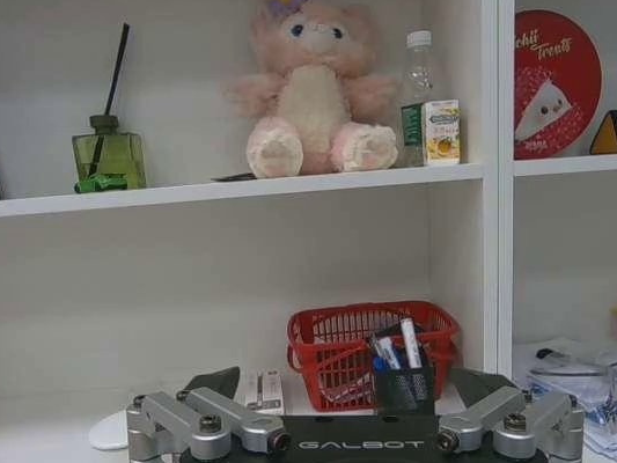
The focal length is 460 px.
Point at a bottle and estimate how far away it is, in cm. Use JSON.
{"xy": [109, 157], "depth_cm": 69.8}
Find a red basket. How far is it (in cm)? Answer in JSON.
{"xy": [328, 348], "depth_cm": 62.6}
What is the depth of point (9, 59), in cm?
69.5
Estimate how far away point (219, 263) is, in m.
0.779
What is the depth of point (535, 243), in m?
0.809
